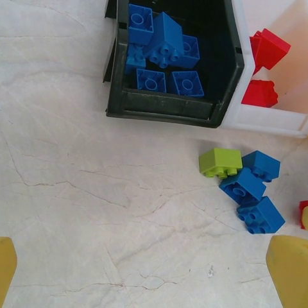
* **camera-to-lime green lego @ (219, 162) distance:** 25.2 centimeters
* **depth to the spot at pixel (10, 13):** 25.9 centimeters
* **range to the spot at pixel (275, 200):** 30.1 centimeters
* **camera-to-white bin @ (270, 120) distance:** 28.2 centimeters
